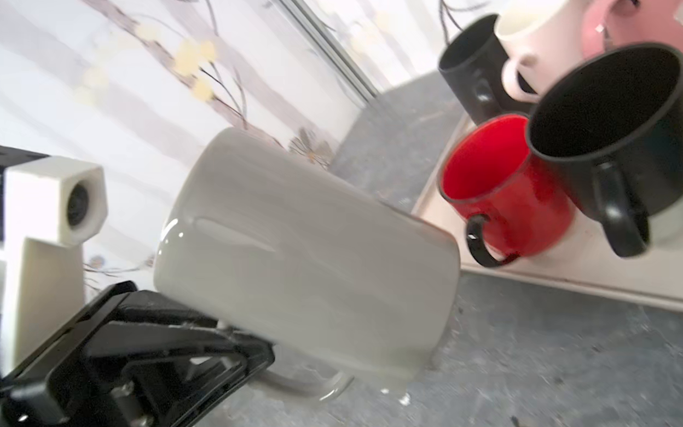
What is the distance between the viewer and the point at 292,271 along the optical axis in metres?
0.144

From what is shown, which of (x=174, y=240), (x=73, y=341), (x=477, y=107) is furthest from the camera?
(x=477, y=107)

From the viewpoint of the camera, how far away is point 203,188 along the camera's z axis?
0.466 feet

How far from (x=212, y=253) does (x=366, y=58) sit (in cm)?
79.2

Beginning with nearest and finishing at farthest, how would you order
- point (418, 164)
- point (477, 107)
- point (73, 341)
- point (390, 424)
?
point (73, 341) < point (390, 424) < point (477, 107) < point (418, 164)

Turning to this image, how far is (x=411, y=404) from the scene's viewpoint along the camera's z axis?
0.317 m

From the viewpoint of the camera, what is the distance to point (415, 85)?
725 millimetres

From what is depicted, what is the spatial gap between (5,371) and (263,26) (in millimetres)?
776

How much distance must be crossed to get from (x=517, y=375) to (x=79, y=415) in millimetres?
269

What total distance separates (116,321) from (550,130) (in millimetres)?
298

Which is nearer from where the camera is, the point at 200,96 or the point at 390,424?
the point at 390,424

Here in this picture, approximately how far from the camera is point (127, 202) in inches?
27.55

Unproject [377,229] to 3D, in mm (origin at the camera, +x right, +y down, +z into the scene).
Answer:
(16, 6, 152)

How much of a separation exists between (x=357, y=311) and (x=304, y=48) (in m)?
0.810

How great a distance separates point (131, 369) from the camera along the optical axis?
17.8cm

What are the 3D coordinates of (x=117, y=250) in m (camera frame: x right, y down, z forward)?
(-0.397, 0.065, 0.693)

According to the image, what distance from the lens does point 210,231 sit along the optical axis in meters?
0.141

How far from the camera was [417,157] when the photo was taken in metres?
0.564

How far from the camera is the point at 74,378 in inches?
6.38

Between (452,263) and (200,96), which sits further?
(200,96)

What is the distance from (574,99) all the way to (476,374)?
0.210 m

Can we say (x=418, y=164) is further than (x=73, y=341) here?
Yes

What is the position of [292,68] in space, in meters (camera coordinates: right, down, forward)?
(-0.102, -0.294, 0.846)
